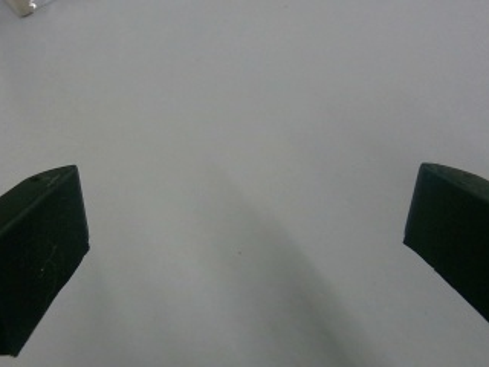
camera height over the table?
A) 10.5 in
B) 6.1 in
B) 6.1 in
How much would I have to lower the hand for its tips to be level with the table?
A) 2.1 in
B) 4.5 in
A) 2.1 in
